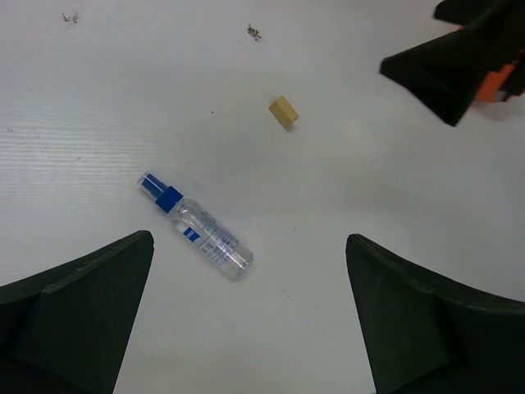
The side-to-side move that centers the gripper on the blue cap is 0.081 m left.
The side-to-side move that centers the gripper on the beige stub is 0.034 m right.
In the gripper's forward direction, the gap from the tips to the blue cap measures 0.110 m.
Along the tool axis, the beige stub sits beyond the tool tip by 0.229 m.
